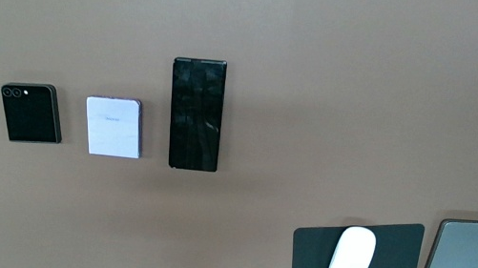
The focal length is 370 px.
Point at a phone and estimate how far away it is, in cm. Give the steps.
Location: (198, 79)
Edge pixels: (191, 168), (200, 59)
Size in pixels = √((200 - 191)² + (168 - 59)²) = 109 px
Real size ≈ 15.5 cm
Distance = focal length × real size / size in pixels = 370 × 15.5 / 109 = 52.6 cm
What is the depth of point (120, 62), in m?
0.500
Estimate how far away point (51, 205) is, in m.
0.593
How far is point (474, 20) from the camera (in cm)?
45.9
